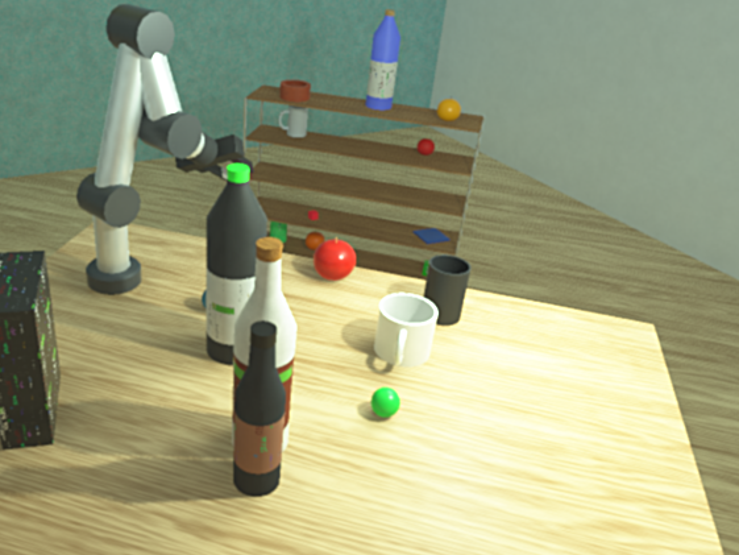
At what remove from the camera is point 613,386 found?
1142 mm

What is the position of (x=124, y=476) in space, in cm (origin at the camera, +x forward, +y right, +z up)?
(84.7, -30.7, -25.0)

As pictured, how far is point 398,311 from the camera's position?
3.831 feet

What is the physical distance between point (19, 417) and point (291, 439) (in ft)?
1.162

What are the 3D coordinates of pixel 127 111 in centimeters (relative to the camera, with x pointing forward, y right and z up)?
(107.9, -39.2, 26.9)

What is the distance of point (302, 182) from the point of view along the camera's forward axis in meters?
2.465

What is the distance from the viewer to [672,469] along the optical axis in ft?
3.267

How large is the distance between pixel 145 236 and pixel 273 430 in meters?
0.729

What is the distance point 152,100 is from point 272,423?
1.921ft

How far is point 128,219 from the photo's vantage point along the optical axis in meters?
1.146

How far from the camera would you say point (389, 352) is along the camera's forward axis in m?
1.112

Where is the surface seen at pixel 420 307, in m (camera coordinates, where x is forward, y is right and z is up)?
(1.156, 0.082, -0.049)

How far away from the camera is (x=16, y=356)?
792 millimetres

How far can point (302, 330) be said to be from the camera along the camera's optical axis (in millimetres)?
1169

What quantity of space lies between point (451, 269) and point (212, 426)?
0.522 meters

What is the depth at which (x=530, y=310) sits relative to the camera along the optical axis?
51.71 inches
